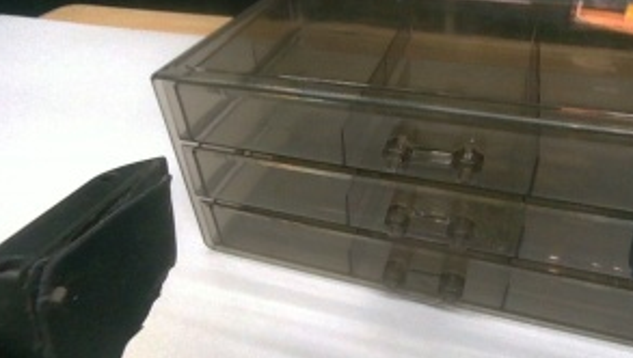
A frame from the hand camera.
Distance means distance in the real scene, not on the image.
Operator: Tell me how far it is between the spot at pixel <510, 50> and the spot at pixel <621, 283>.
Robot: 138 mm.
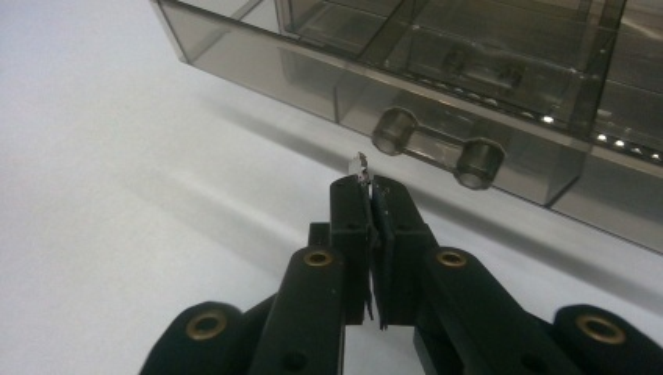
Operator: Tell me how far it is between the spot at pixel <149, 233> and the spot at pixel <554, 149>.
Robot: 177 mm.
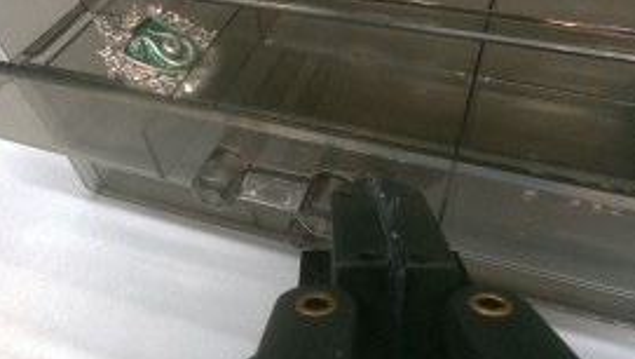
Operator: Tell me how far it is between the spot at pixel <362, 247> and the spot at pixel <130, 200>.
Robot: 167 mm.
